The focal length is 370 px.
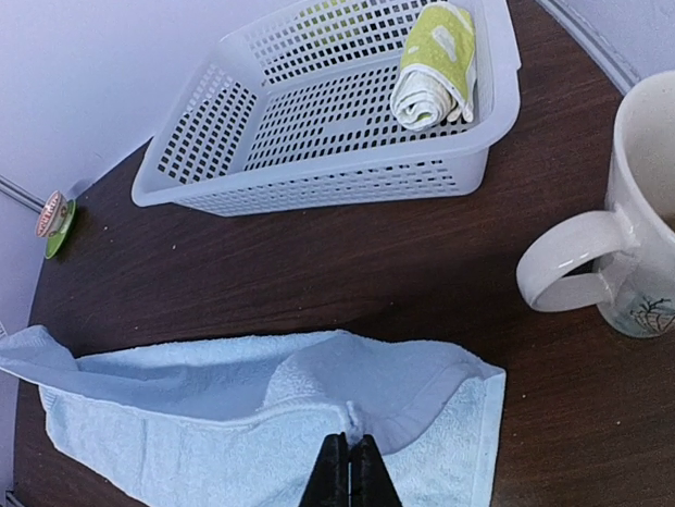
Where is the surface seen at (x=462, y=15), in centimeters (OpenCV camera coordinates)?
(11.8, -22.6, 28.7)

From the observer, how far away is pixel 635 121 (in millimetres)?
109

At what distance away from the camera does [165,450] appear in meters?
0.30

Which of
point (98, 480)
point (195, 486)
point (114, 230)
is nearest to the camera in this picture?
point (195, 486)

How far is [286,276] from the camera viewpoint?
32.7 cm

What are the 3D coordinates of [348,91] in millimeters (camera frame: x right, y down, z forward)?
(12, -181, 387)

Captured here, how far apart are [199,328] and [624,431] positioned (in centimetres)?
37.2

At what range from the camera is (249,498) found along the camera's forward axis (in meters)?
0.25

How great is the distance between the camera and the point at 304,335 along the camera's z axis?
0.943 ft

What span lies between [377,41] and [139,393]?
0.46m

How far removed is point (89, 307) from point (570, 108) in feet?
2.22

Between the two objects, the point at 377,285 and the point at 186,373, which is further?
the point at 186,373

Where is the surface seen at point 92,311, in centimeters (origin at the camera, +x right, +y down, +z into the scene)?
(-38.1, 9.0, 48.2)

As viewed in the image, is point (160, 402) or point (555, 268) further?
point (160, 402)

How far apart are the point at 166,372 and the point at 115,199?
40.8 centimetres

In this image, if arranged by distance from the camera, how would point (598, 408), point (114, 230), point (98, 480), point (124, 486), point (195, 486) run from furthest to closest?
point (114, 230) > point (98, 480) > point (124, 486) > point (195, 486) > point (598, 408)

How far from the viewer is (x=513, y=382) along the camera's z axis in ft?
0.68

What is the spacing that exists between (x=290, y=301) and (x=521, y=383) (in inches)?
7.69

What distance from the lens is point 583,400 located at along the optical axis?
0.591 feet

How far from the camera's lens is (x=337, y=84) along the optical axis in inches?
15.84

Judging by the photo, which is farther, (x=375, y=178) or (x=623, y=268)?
(x=375, y=178)

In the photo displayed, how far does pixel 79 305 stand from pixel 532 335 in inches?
25.18

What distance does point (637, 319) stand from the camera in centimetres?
14.7
